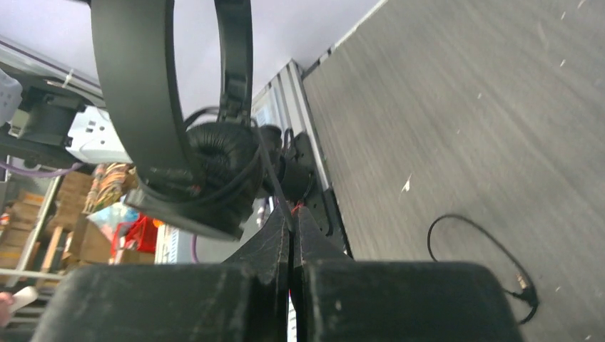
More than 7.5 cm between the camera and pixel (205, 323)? no
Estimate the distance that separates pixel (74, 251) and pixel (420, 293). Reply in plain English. Looks like 350.1 cm.
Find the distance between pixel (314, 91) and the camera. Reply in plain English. It's roughly 57.0 cm from the lens.
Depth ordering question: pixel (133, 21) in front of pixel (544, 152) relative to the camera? yes
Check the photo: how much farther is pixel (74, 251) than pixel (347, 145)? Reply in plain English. The gap is 231.9 cm.
